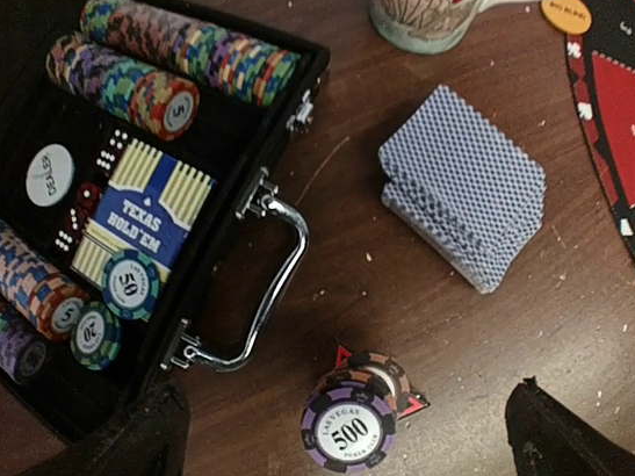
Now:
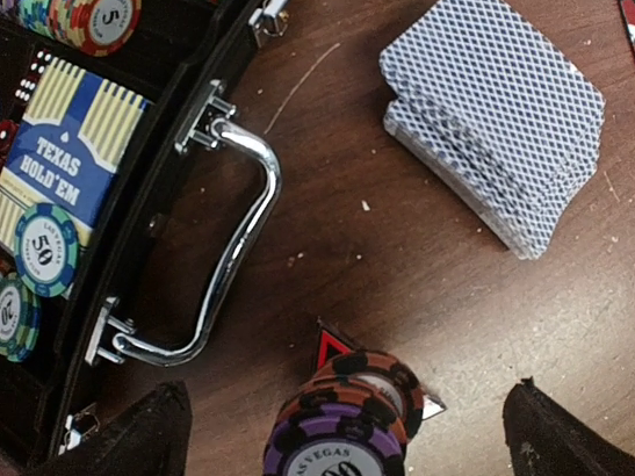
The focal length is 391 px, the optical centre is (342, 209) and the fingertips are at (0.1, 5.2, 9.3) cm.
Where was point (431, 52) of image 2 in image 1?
[414, 146]
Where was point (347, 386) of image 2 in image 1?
[357, 370]
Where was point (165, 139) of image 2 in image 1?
[230, 210]
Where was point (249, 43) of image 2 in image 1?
[284, 139]
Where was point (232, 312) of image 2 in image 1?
[272, 333]
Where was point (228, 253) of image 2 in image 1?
[270, 291]
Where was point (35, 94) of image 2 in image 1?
[119, 166]
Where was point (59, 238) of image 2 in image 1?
[144, 276]
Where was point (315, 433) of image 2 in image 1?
[337, 398]
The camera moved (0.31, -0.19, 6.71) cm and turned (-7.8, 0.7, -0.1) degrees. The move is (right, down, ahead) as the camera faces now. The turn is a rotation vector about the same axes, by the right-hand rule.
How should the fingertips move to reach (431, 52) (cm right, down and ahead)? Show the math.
Same point in image 1: (414, 146)
Lens distortion: too large to triangulate
Depth: about 14.6 cm
Right of the camera: about 3.6 cm
Down from the camera: about -6.3 cm
From the fingertips = (right, down, depth) - fingertips = (3.6, -6.3, 14.6) - (0.1, 5.2, 9.3) = (3.5, -11.5, 5.3) cm
If I closed now, would that point be between the fingertips? no
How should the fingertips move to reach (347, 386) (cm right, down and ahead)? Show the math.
Same point in image 1: (357, 370)
Lens distortion: significant, but it mostly cancels in the depth
Without the rotation = (357, 370) rotated by (7.8, -0.7, 0.1) degrees = (351, 311)
Shift in y = 311 - 386 = -75 px
Pixels from centre = 311 - 209 = 102 px
Depth = (focal length * move down - pixels from centre * move ahead) / shift = (391 * (-0.19) - 102 * 6.71) / (-75) = (-74.29 - 684.42) / (-75) = -758.71 / (-75) = 10.1 cm
Right of the camera: about 0.1 cm
Down from the camera: about 4.9 cm
From the fingertips = (right, down, depth) - fingertips = (0.1, 4.9, 10.1) - (0.1, 5.2, 9.3) = (0.0, -0.3, 0.8) cm
If I closed now, would that point be between the fingertips? maybe
